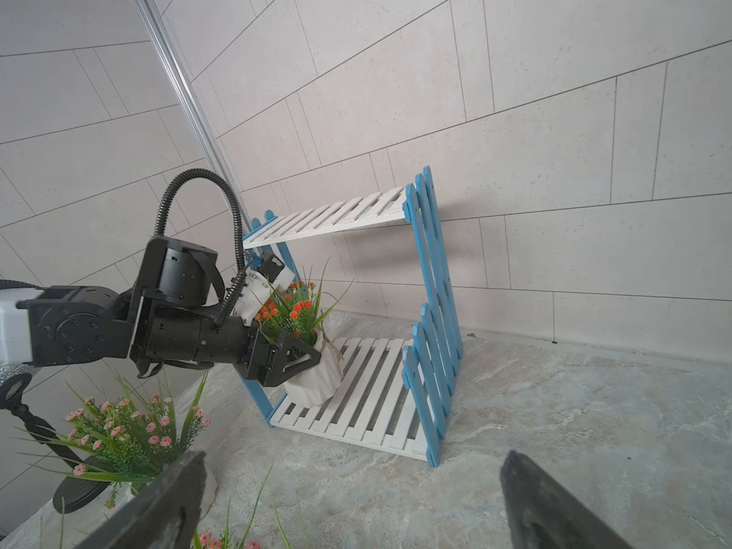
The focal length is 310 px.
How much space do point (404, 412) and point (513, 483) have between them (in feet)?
1.329

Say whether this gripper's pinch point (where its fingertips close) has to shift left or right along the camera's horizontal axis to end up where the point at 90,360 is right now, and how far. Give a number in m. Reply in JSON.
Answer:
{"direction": "left", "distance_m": 0.268}

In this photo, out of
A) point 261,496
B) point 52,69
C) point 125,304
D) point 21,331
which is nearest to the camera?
point 21,331

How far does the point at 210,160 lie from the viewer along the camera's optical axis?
82.9 cm

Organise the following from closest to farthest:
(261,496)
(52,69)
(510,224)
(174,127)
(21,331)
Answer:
(21,331) → (261,496) → (510,224) → (52,69) → (174,127)

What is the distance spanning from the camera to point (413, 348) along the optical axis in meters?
0.330

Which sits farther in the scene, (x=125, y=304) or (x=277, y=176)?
(x=277, y=176)

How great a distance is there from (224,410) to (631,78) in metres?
0.772

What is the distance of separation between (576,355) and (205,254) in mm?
518

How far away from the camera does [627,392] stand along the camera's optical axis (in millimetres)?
392

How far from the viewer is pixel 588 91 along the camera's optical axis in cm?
37.0

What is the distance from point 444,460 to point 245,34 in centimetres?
76.7

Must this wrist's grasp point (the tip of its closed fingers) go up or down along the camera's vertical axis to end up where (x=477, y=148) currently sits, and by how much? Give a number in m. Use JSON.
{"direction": "up", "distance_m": 0.224}

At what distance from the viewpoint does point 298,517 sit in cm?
37.6

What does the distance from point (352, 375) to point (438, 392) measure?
20.6 centimetres

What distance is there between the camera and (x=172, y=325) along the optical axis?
1.053 feet

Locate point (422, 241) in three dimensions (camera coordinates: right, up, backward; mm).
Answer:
(63, 34, -354)

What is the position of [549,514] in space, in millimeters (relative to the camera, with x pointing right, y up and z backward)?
(43, -52, -71)

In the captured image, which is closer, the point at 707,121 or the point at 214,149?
the point at 707,121

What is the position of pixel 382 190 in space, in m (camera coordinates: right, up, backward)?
(0.029, 0.145, -0.587)

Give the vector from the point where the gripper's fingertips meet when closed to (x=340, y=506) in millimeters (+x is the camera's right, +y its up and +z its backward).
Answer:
(-29, -217, -280)

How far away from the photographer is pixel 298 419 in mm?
509

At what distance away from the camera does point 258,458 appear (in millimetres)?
478

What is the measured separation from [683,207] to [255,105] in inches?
28.61

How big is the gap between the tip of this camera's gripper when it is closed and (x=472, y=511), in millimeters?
323

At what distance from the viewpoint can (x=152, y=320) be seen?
0.309m
